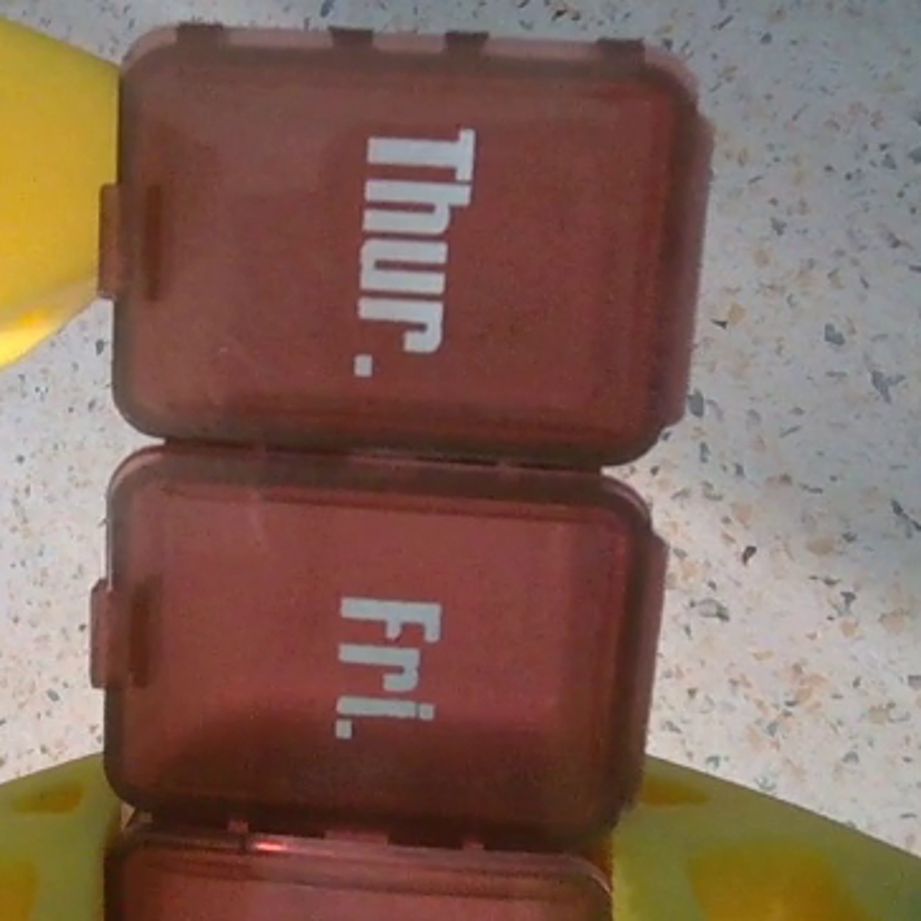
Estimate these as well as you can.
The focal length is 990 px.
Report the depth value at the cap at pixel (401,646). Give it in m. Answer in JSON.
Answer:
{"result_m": 0.069}
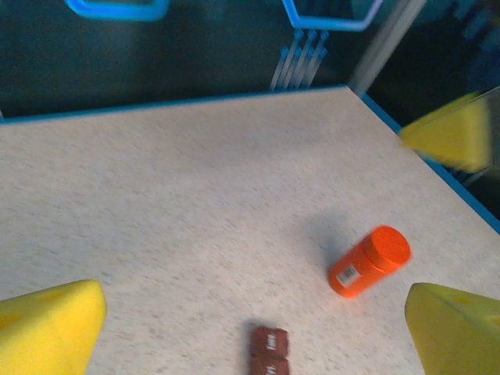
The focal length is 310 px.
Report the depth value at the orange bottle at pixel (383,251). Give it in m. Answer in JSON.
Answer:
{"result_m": 0.335}
